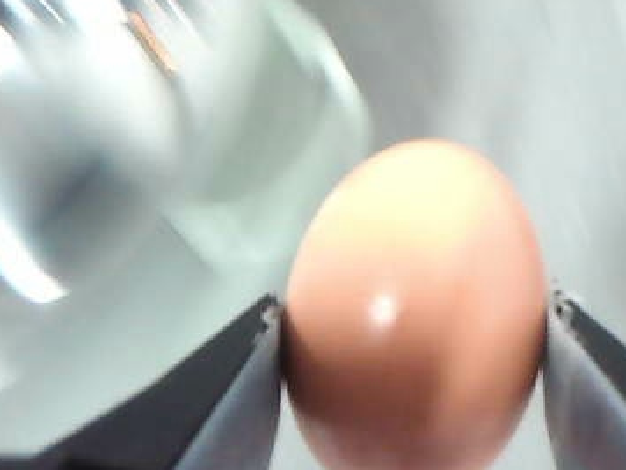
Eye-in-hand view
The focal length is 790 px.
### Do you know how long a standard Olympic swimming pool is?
50 metres.

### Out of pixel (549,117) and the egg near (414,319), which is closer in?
the egg near (414,319)

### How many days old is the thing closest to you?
I can't tell from a photo.

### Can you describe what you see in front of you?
I see a brownish-orange egg held between the two fingers of my gripper. Behind it to the left are blurry, shiny silver and pale green shapes. The rest of the background is a plain greyish surface.

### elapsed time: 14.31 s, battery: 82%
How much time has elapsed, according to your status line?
The elapsed time is 14.31 seconds.

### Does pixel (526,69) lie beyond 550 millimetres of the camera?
no

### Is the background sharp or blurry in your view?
Blurry.

